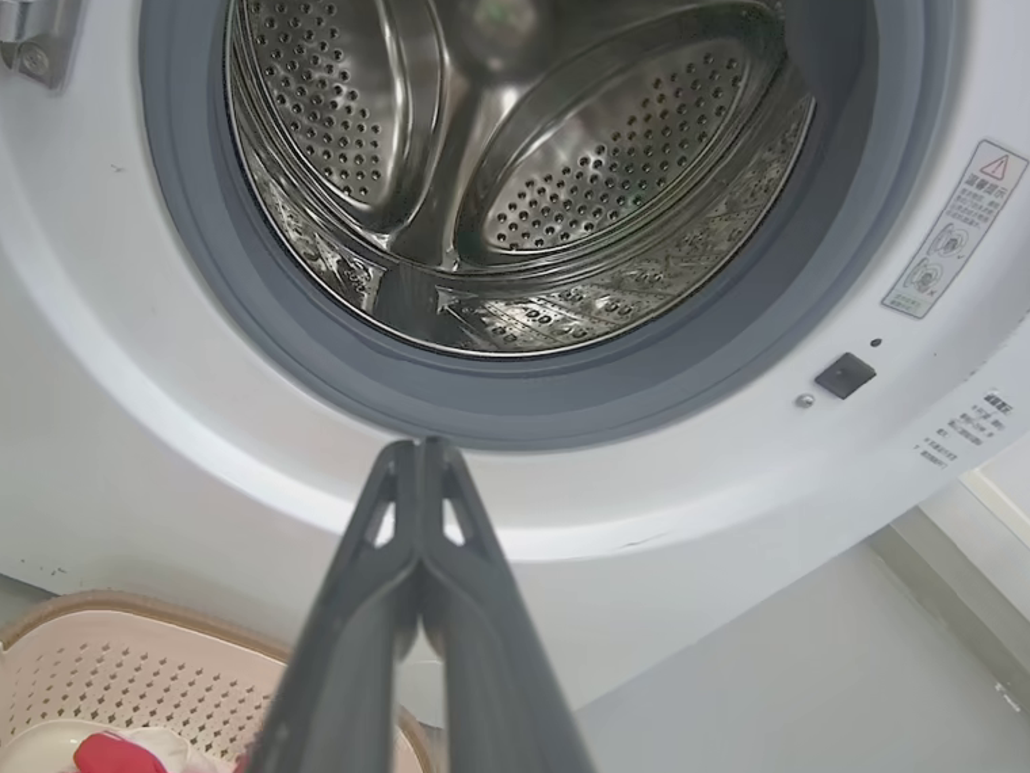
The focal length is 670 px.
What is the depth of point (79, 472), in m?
0.42
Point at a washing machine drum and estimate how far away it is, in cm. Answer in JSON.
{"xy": [511, 151], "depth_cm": 67.4}
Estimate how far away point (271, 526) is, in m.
0.44
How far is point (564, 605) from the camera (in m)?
0.47
